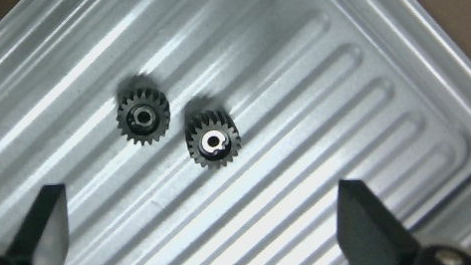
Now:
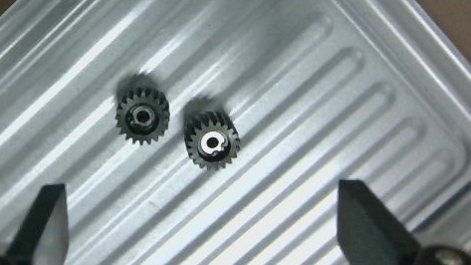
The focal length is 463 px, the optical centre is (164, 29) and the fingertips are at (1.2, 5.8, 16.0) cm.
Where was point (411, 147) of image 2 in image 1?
[411, 142]
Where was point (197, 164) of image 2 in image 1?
[198, 163]
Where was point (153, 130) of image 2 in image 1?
[154, 130]
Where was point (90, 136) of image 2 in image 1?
[91, 138]
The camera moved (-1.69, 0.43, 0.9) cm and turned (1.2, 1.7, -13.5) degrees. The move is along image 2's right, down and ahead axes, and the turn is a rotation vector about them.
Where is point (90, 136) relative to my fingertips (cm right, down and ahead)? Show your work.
In image 1: (91, 138)
Lens distortion: small
With the camera's turn undone = (91, 138) rotated by (-1.2, -1.7, 13.5) degrees = (52, 127)
Disparity in x = 52 − 90 = -38 px
Pixels from centre = 52 − 164 = -112 px
Depth = (focal length × move right − pixels from centre × move ahead) / disparity = (463 × (-1.69) − (-112) × 0.9) / (-38) = (-782.47 − (-100.8)) / (-38) = -681.67 / (-38) = 17.9 cm
Right of the camera = (x − centre x) × depth / focal length = (90 − 164) × 17.9 / 463 = -2.9 cm
Down from the camera = (y − centre y) × depth / focal length = (136 − 29) × 17.9 / 463 = 4.1 cm
From the fingertips = (right, down, depth) − fingertips = (-2.9, 4.1, 17.9) − (1.2, 5.8, 16.0) = (-4.1, -1.7, 1.9) cm
Is that point where the fingertips would close? no
